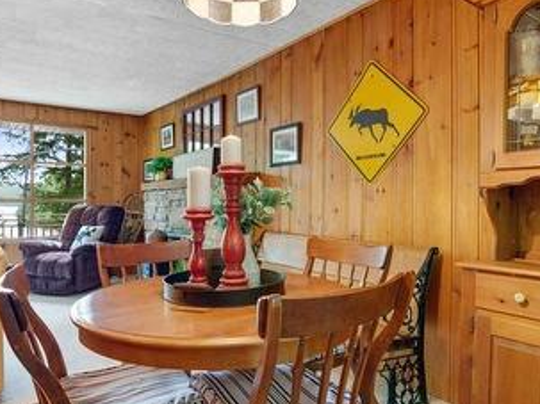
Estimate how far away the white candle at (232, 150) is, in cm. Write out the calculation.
Endpoints: (231, 134), (231, 166)
Physical span ≈ 10.3 cm
Span in the image = 166 - 134 = 32 px
Focal length ≈ 420 px
Distance from the camera = focal length · physical span / span in the image = 420 · 10.3 / 32 = 135.2 cm
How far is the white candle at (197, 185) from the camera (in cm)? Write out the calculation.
Endpoints: (199, 166), (199, 210)
Physical span ≈ 15.3 cm
Span in the image = 210 - 166 = 44 px
Distance from the camera = focal length · physical span / span in the image = 420 · 15.3 / 44 = 146.0 cm
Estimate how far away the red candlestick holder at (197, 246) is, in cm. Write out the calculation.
Endpoints: (198, 207), (198, 285)
Physical span ≈ 27.7 cm
Span in the image = 285 - 207 = 78 px
Distance from the camera = focal length · physical span / span in the image = 420 · 27.7 / 78 = 149.2 cm
